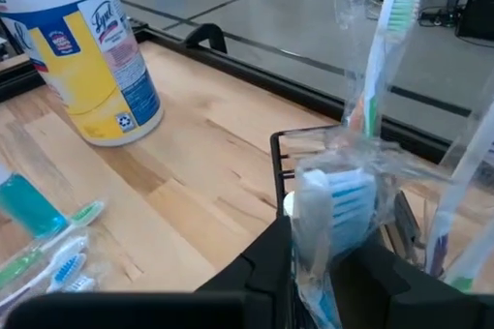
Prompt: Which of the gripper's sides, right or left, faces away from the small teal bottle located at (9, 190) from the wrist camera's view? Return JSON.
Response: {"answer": "right"}

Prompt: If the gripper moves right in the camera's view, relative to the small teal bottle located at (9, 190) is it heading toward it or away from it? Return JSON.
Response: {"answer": "away from it"}

